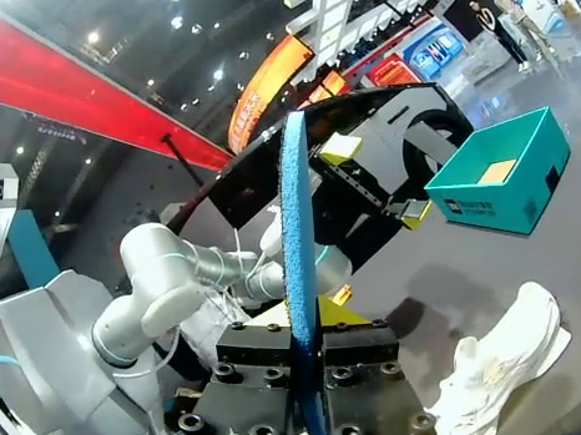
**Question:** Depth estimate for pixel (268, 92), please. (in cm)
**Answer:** about 655.5 cm

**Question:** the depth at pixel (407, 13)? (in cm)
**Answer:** about 612.7 cm

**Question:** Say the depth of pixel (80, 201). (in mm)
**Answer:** about 5684 mm

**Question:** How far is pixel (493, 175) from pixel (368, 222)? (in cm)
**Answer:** about 202.5 cm

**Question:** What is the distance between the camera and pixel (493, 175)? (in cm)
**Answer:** about 66.7 cm

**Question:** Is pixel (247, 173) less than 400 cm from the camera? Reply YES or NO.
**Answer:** YES

